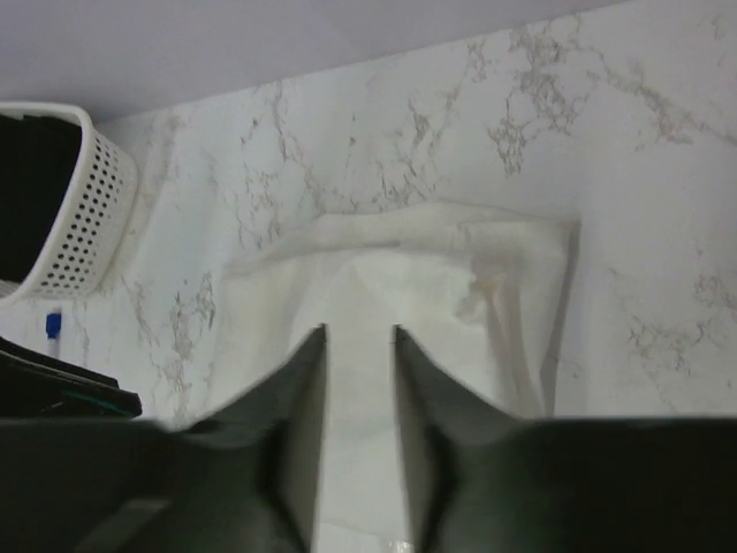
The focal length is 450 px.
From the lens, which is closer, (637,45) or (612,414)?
(612,414)

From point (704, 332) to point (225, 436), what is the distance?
0.31 meters

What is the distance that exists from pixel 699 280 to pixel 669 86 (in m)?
0.14

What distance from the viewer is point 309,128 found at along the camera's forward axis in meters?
0.46

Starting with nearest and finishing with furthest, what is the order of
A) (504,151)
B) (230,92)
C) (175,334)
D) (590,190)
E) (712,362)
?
(712,362), (590,190), (504,151), (175,334), (230,92)

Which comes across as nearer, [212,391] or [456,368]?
[456,368]

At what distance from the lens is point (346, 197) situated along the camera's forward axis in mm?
416

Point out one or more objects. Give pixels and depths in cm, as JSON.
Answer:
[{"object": "cloth", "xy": [507, 288], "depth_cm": 30.2}]

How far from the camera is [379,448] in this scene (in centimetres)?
29.8

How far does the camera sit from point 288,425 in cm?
7.5

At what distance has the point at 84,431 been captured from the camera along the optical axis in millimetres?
34

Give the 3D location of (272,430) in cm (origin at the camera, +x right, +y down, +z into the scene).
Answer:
(-1.5, 2.4, 7.0)

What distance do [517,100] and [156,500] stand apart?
1.284 ft

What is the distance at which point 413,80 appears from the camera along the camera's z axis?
0.41 meters

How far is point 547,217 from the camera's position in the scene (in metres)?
0.33

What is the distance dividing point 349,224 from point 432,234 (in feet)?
0.25

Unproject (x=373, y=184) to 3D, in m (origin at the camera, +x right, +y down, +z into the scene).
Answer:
(0.007, -0.083, 0.406)

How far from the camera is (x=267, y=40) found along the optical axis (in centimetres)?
43.4
